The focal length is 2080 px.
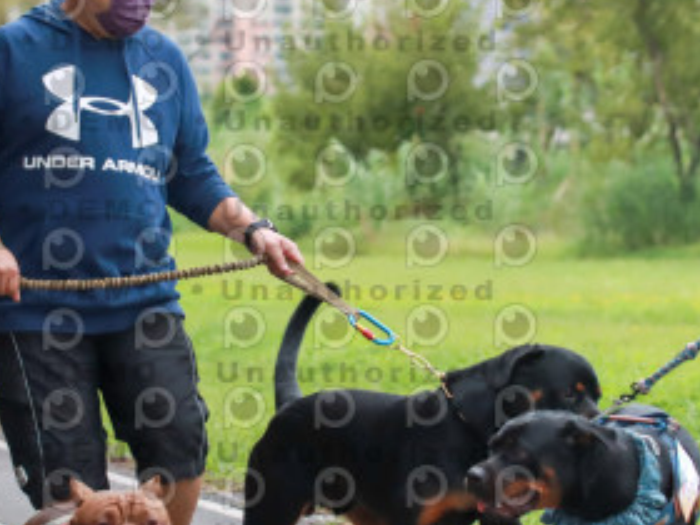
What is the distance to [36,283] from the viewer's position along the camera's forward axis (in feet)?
20.8

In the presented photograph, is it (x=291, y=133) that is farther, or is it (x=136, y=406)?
(x=291, y=133)

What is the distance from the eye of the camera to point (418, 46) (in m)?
33.0

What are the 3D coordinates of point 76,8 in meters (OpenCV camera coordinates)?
(-0.86, -0.80, 6.51)

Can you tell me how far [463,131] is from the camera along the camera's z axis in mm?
37065

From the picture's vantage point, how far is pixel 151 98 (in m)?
6.58

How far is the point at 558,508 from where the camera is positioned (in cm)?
590

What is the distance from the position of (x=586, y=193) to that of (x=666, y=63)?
10.8 ft

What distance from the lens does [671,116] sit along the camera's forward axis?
38.0 metres

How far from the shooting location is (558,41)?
40757 millimetres

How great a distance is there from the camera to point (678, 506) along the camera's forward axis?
19.5 ft

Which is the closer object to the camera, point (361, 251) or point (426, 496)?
point (426, 496)

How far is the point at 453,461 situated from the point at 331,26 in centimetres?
2919

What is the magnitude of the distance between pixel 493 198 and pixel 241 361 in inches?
677

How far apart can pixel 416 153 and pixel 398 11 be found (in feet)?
9.52

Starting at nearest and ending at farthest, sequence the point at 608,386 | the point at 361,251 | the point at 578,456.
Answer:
the point at 578,456 → the point at 608,386 → the point at 361,251

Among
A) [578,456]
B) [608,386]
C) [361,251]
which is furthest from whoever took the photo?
[361,251]

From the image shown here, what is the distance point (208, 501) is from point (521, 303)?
41.6 feet

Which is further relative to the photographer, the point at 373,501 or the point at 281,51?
the point at 281,51

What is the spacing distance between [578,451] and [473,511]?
0.72 metres

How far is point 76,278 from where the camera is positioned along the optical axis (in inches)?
252

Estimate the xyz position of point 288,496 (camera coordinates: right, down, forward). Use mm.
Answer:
(-200, 764, 6802)

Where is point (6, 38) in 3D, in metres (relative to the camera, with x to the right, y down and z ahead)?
(-1.07, -0.70, 6.44)
